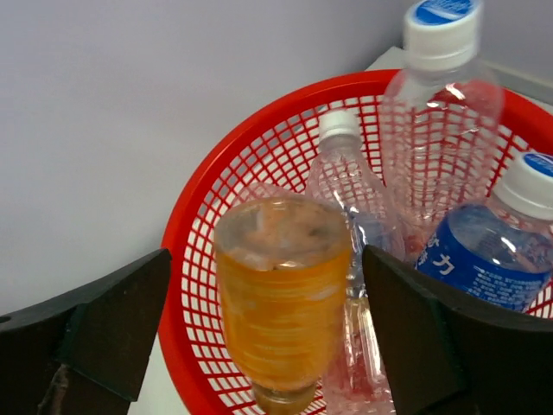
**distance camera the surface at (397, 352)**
10.8 centimeters.

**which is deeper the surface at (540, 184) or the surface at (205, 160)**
The surface at (205, 160).

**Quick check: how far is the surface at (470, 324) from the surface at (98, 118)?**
41.8 centimeters.

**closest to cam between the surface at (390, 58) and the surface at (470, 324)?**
The surface at (470, 324).

